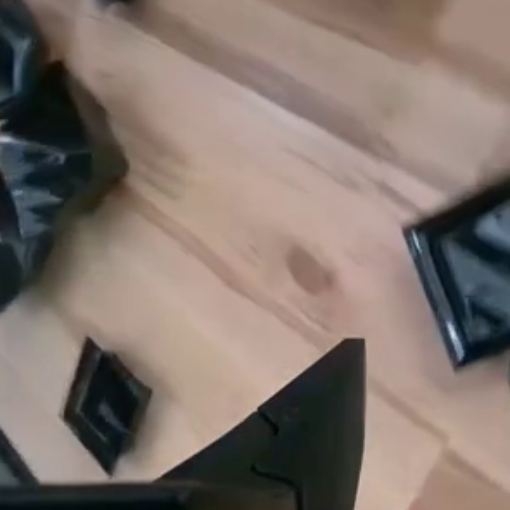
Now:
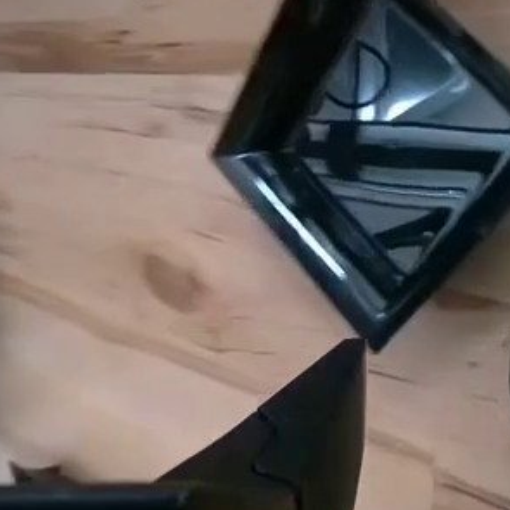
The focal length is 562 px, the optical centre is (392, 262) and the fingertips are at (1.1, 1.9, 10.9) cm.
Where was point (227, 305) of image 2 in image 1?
[347, 303]
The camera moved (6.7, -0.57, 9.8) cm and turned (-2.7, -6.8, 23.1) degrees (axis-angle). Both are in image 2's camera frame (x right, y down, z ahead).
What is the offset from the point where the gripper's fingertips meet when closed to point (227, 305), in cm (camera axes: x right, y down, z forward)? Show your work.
Match in image 1: (347, 303)
Lens distortion: small
Without the rotation = (347, 303) rotated by (2.7, 6.8, -23.1) degrees = (426, 278)
Parallax in x = 426 - 227 = 199 px
Pixels from centre = 426 - 392 = 34 px
Depth = (focal length * move right - pixels from centre * move ahead) / parallax = (562 * 6.7 - 34 * 9.8) / 199 = (3765.4 - 333.2) / 199 = 3432.2 / 199 = 17.2 cm
Right of the camera = (x - centre x) * depth / focal length = (227 - 392) * 17.2 / 562 = -5.0 cm
Down from the camera = (y - centre y) * depth / focal length = (305 - 262) * 17.2 / 562 = 1.3 cm
From the fingertips = (right, down, depth) - fingertips = (-5.0, 1.3, 17.2) - (1.1, 1.9, 10.9) = (-6.1, -0.6, 6.3) cm
Would the fingertips close on that exact spot? no
